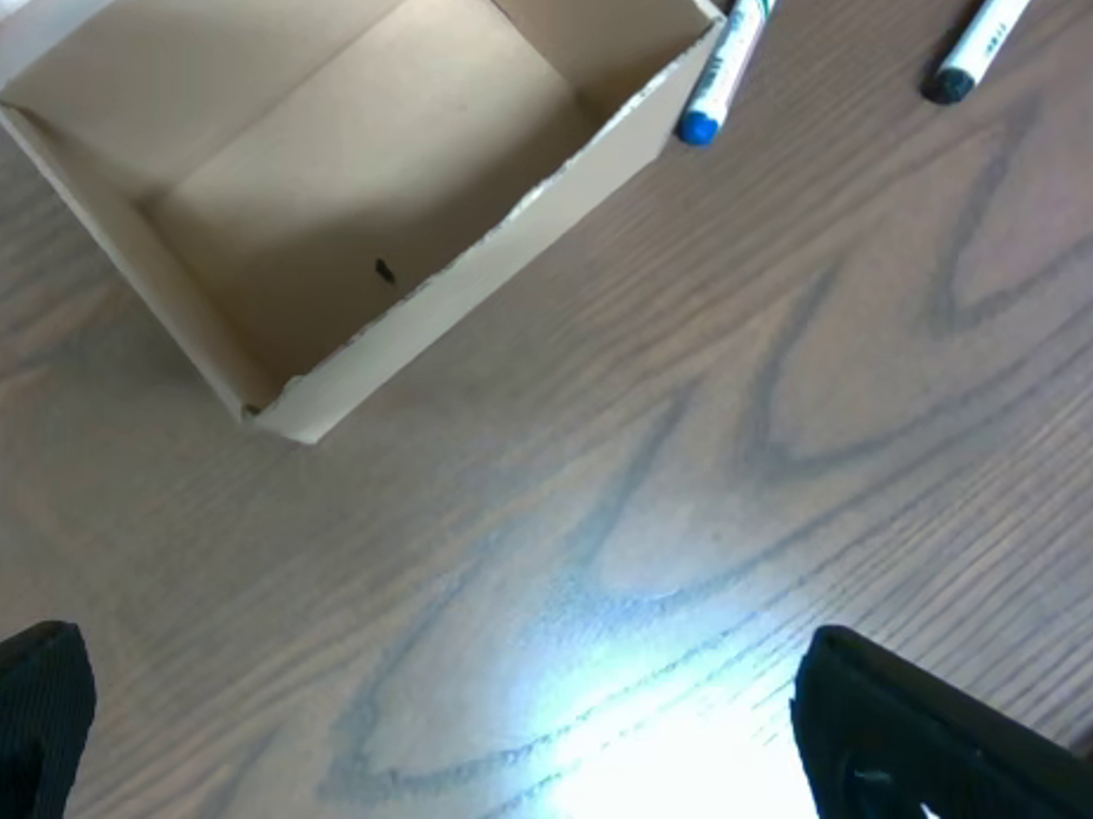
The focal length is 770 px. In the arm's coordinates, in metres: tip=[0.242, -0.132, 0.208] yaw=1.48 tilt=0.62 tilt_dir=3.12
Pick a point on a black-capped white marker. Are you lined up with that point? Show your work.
Black-capped white marker: pixel (952, 86)
Spot straight below the gripper: (457, 567)
Gap right in the picture ≈ 0.206 m
Gap up in the picture ≈ 0.199 m
Picture right, in the arm's axes = (cos(yaw), sin(yaw)) = (cos(1.48), sin(1.48)) = (0.091, 0.996)
Picture up, in the arm's axes = (-sin(yaw), cos(yaw)) = (-0.996, 0.091)
Move = gap right × picture right + gap up × picture up = 0.206 × (0.091, 0.996) + 0.199 × (-0.996, 0.091) = (-0.179, 0.223) m
New position = tip + move = (0.242, -0.132) + (-0.179, 0.223) = (0.063, 0.091) m
Distance to move = √((-0.179)² + 0.223²) = 0.286 m
Lined up (within 0.02 m)? 0.286 ≥ 0.02, so no
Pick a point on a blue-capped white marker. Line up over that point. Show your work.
Blue-capped white marker: pixel (721, 79)
Spot straight below the gripper: (457, 567)
Gap right in the picture ≈ 0.108 m
Gap up in the picture ≈ 0.201 m
Picture right, in the arm's axes = (cos(yaw), sin(yaw)) = (cos(1.48), sin(1.48)) = (0.091, 0.996)
Picture up, in the arm's axes = (-sin(yaw), cos(yaw)) = (-0.996, 0.091)
Move = gap right × picture right + gap up × picture up = 0.108 × (0.091, 0.996) + 0.201 × (-0.996, 0.091) = (-0.190, 0.126) m
New position = tip + move = (0.242, -0.132) + (-0.190, 0.126) = (0.052, -0.006) m
Distance to move = √((-0.190)² + 0.126²) = 0.228 m
Already lined up (within 0.02 m)? 0.228 ≥ 0.02, so no
